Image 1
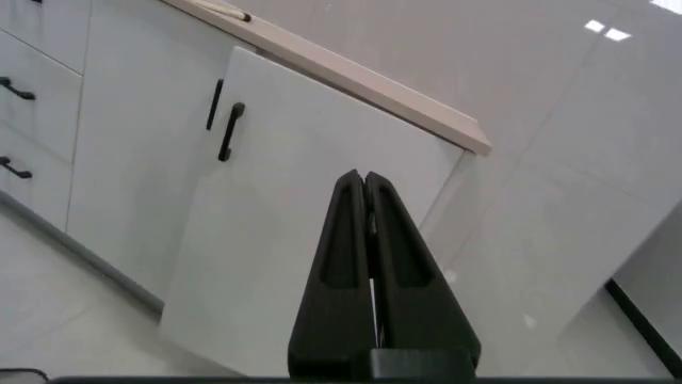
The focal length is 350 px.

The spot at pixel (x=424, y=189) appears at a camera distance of 56.8 centimeters.
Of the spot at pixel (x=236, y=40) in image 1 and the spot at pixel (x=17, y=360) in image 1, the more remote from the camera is the spot at pixel (x=17, y=360) in image 1.
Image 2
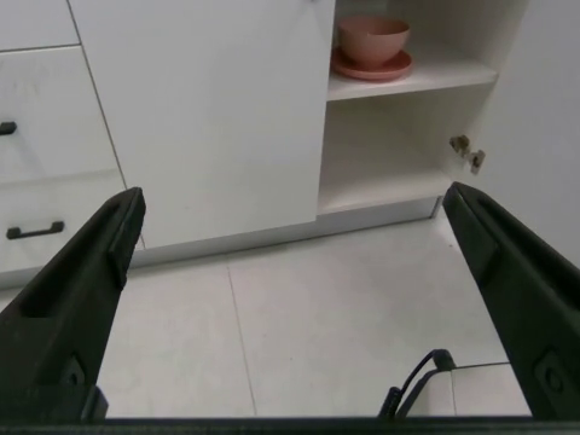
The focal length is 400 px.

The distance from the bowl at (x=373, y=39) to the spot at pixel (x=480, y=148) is 34.3 centimeters.
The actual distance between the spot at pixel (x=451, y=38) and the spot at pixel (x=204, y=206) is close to 67.0 centimeters.
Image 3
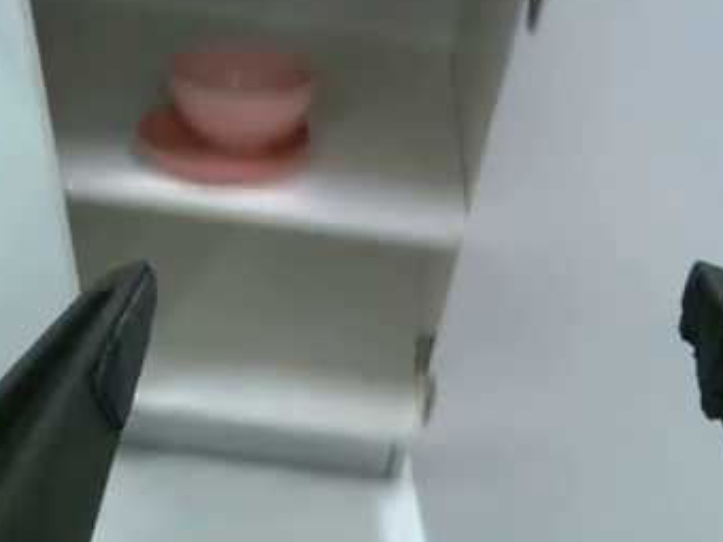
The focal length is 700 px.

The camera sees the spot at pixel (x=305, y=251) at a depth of 97.5 centimeters.
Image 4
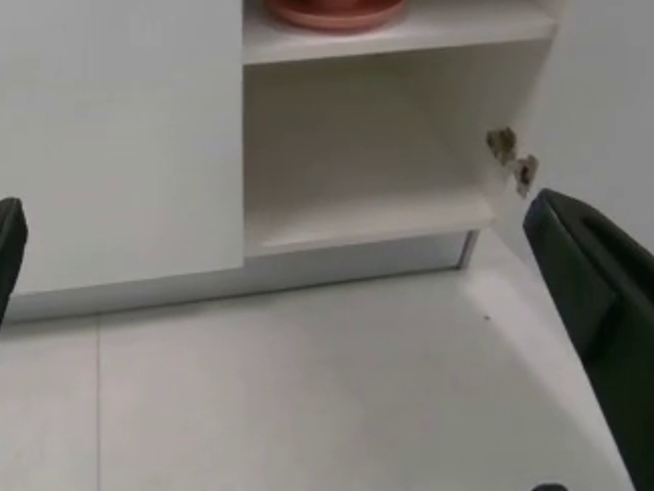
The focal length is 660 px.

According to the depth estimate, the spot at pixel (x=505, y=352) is 93.7 centimeters from the camera.
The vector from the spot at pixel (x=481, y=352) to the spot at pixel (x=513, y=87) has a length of 35.0 centimeters.
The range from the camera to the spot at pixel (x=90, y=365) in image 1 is 74.8 centimeters.
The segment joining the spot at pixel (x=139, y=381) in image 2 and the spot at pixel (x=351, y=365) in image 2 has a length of 39.6 centimeters.
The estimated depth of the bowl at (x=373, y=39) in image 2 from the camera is 75.2 centimeters.
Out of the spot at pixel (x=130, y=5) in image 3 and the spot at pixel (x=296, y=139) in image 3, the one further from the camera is the spot at pixel (x=130, y=5) in image 3.
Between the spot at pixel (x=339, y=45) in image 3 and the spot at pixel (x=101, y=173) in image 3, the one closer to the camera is the spot at pixel (x=101, y=173) in image 3.
